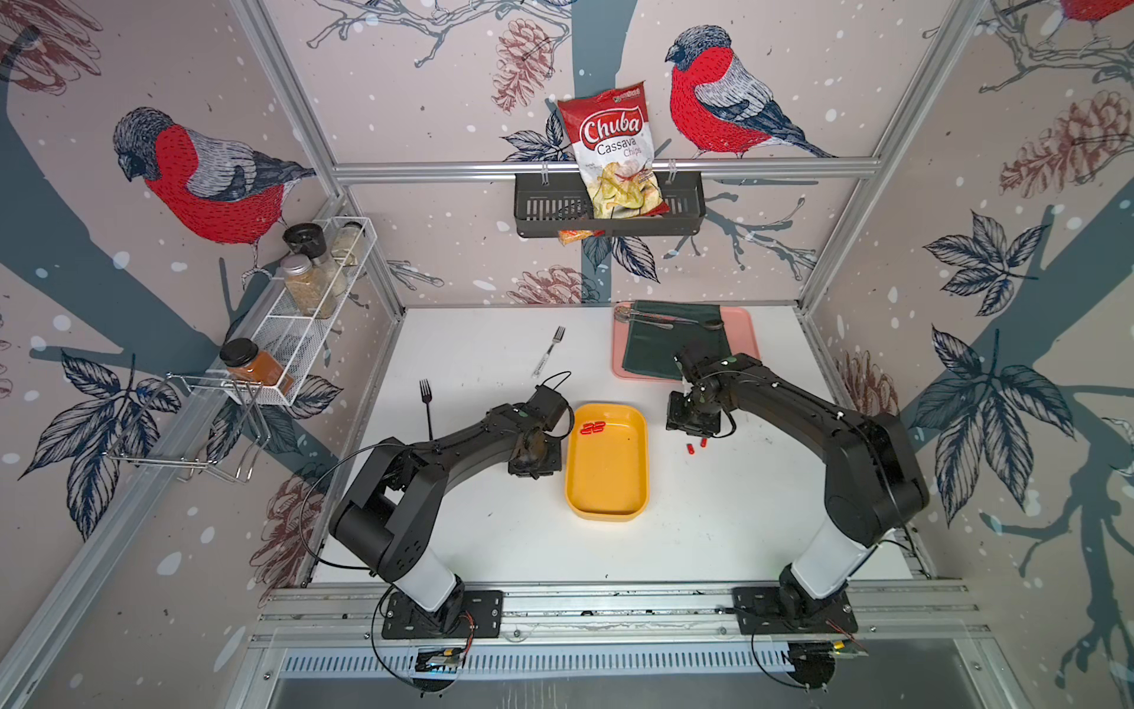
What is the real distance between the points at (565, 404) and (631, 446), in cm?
25.4
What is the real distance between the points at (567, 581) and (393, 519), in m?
0.463
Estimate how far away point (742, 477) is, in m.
0.906
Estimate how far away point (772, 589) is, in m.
0.764
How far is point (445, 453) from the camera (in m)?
0.514
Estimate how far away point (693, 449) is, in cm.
94.8
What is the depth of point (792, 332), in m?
1.182
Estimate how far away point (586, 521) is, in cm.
85.0
